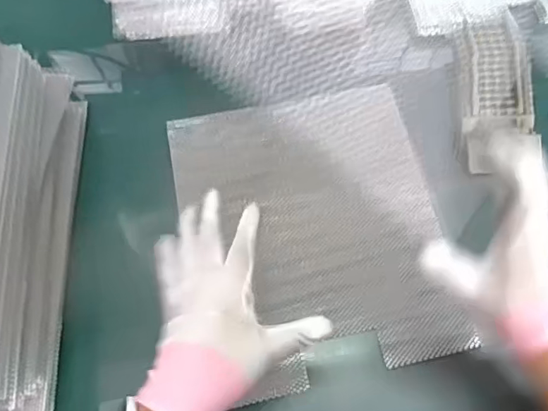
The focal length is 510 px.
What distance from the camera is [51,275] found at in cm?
51.5

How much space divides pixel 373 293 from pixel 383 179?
13.8 cm

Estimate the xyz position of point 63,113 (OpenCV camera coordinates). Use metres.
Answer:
(-0.220, -0.097, 0.564)

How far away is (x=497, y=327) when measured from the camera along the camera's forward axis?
34.9cm

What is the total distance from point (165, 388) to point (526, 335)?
10.24 inches

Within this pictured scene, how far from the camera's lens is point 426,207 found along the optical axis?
545 millimetres

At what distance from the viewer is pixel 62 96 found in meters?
0.570

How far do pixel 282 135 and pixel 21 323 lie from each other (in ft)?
1.067

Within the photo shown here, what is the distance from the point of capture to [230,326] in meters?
0.387

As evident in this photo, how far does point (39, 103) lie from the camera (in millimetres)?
540

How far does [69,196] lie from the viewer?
0.568 metres

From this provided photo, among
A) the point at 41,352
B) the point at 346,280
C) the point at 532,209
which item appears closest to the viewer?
the point at 532,209

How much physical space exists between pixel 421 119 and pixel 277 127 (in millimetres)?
171

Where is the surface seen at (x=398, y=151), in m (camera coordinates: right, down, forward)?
(0.146, -0.064, 0.589)

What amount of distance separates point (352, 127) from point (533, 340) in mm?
335

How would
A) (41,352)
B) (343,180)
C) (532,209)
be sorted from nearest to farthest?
(532,209) < (41,352) < (343,180)

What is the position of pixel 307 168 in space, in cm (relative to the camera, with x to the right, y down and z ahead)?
(3.9, -4.3, 59.2)

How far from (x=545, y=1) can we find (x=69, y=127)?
616mm

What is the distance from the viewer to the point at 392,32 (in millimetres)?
654

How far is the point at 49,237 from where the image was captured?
0.522 metres

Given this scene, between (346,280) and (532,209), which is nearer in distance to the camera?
(532,209)

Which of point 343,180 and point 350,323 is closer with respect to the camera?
point 350,323
